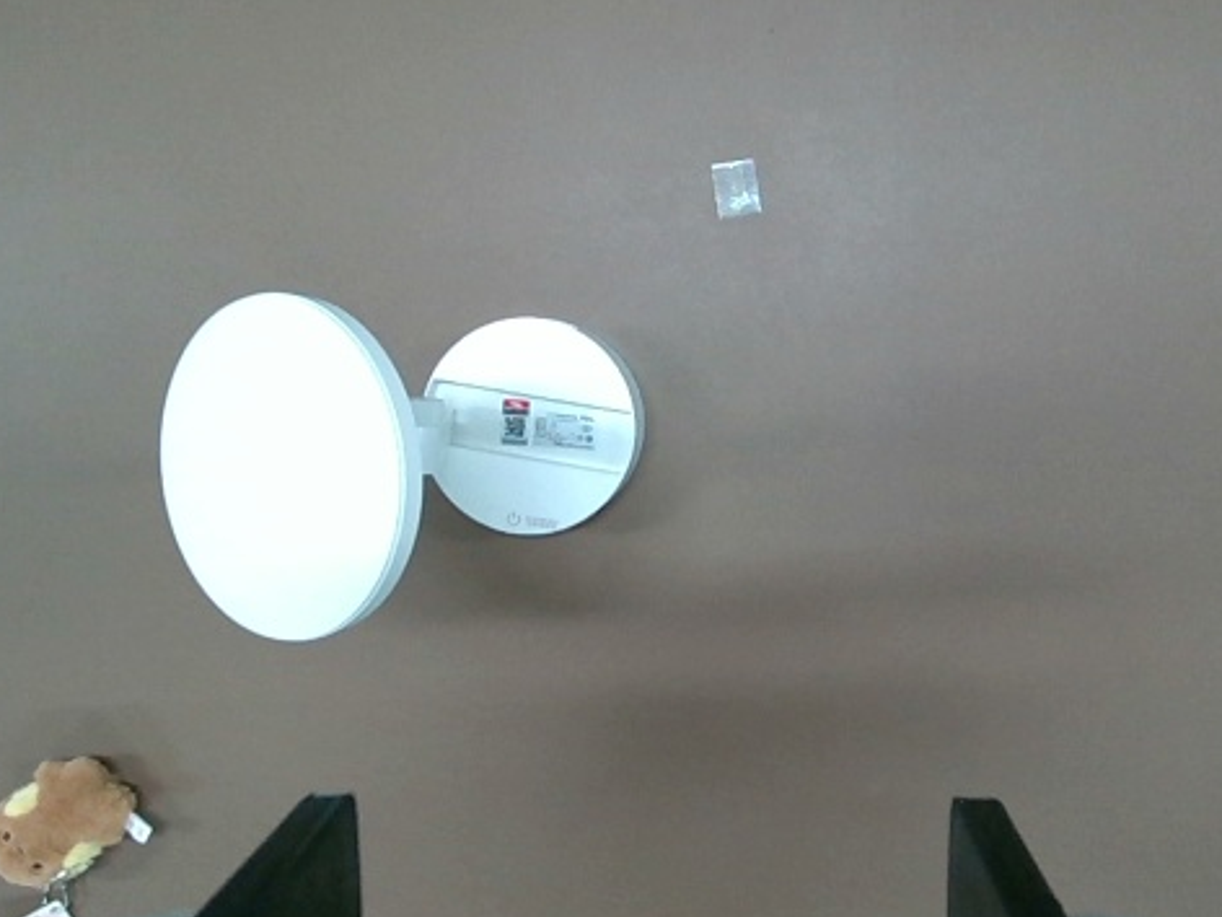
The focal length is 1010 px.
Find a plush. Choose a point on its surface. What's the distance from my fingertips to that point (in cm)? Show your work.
Where the fingertips would meet: at (657, 820), depth: about 16.4 cm
Plush: at (58, 819), depth: about 57.7 cm
Forward = object depth - fingertip depth = 57.7 - 16.4 = 41.3 cm
Right of the fingertips: about -37.4 cm
Down from the fingertips: about 15.7 cm
Distance = sqrt(forward^2 + right^2 + down^2) = sqrt(41.3^2 + (-37.4)^2 + 15.7^2) = 57.9 cm
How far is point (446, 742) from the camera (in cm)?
59.0
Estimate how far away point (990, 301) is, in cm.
55.4
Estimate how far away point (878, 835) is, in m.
0.581
